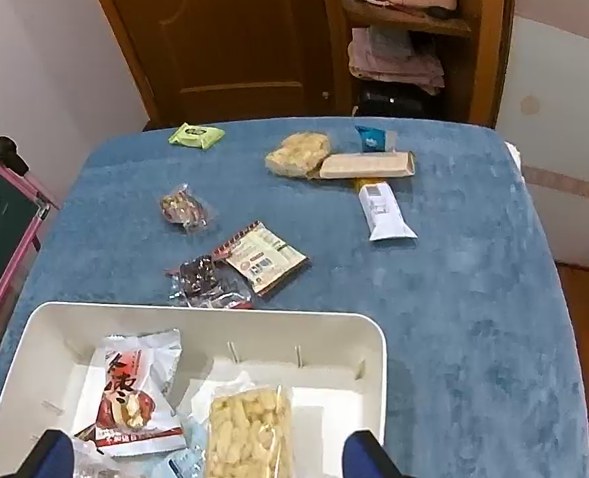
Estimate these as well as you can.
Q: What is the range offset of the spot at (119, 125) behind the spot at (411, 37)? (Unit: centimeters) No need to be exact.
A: 34
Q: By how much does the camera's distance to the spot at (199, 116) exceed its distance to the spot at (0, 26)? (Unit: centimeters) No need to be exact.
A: 94
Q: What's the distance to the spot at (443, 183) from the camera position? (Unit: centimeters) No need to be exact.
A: 51
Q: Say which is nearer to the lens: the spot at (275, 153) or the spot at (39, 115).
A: spot at (275, 153)
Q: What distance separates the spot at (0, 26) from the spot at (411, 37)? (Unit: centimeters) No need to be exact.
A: 128
